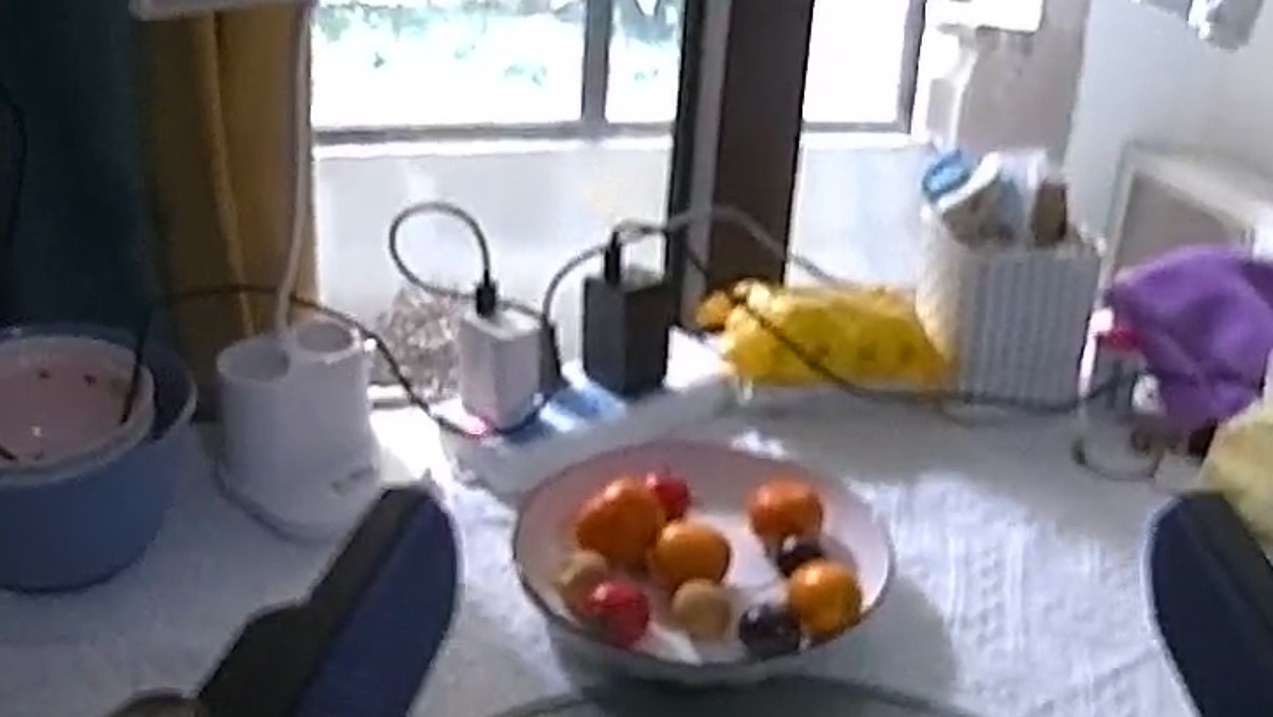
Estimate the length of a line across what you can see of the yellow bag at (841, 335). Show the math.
Real span ≈ 13.1 cm
Opposite edges: (720, 333), (929, 338)
Apparent span = √((929 − 720)² + (338 − 333)²) = 209 px
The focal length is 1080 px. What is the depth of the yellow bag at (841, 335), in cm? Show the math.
Distance from the camera = focal length × real span ÷ apparent span = 1080 × 13.1 ÷ 209 = 67.7 cm
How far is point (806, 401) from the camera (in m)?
0.67
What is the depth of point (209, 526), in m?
0.47
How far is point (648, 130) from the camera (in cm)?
78.6
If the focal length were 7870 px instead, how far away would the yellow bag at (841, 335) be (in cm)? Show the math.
Distance from the camera = focal length × real span ÷ apparent span = 7870 × 13.1 ÷ 209 = 493.3 cm
